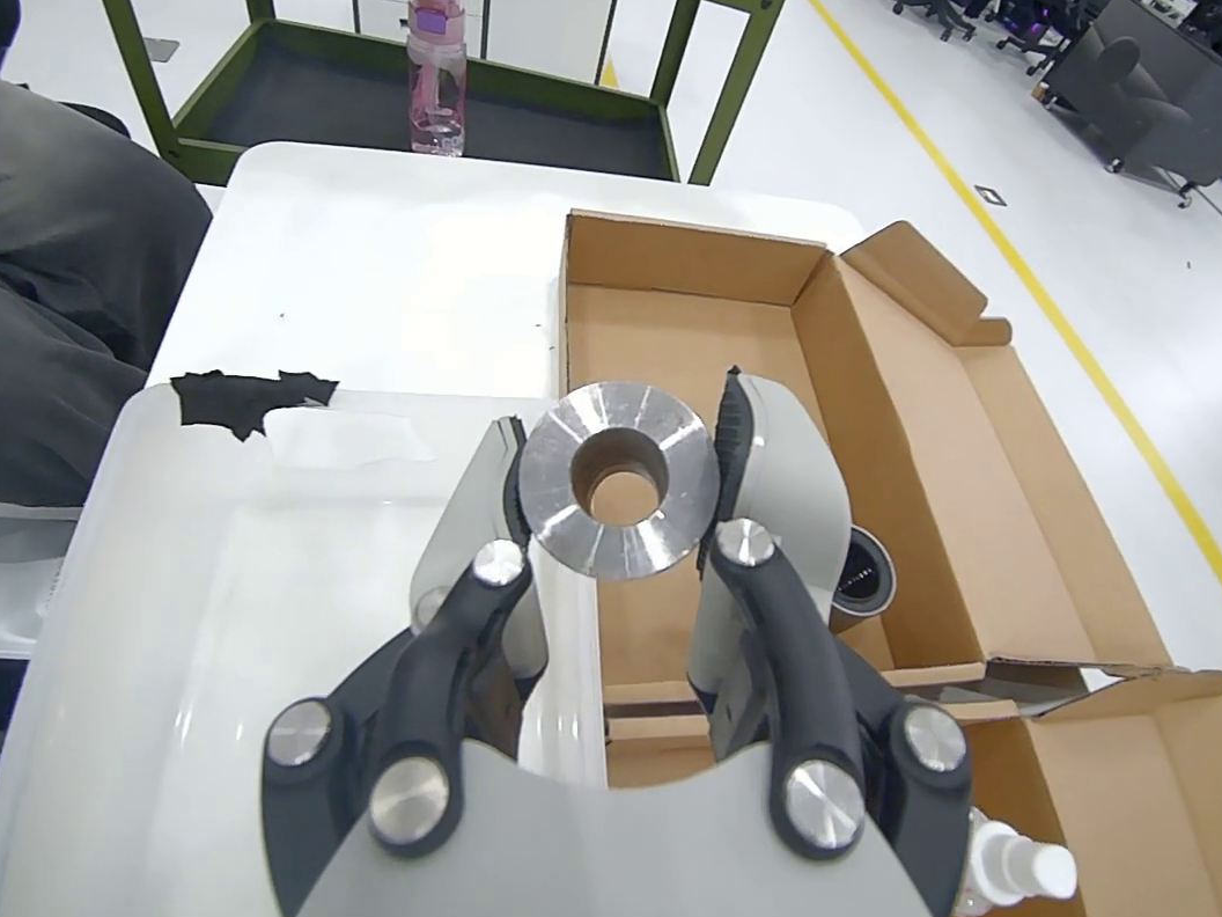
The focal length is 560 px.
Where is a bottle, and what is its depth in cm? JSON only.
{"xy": [436, 8], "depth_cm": 64.1}
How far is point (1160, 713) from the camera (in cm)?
36.6
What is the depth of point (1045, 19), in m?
3.712
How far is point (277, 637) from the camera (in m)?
0.278
